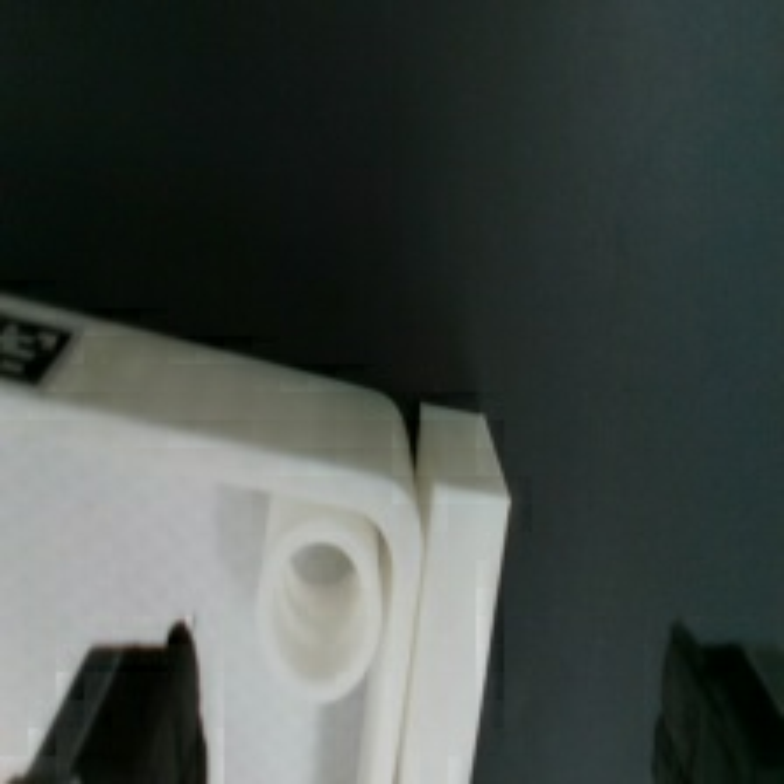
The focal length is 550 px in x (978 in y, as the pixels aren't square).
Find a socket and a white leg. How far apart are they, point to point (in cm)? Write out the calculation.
Socket: pixel (316, 603), depth: about 16.6 cm
White leg: pixel (463, 561), depth: about 15.0 cm
Difference across the image: about 4.3 cm
Depth difference = 16.6 - 15.0 = 1.6 cm
Straight-line distance = sqrt(difference across the image^2 + depth difference^2) = sqrt(4.3^2 + 1.6^2) = 4.6 cm
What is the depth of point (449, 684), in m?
0.158
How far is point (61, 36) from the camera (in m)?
0.138
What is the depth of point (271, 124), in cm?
14.7
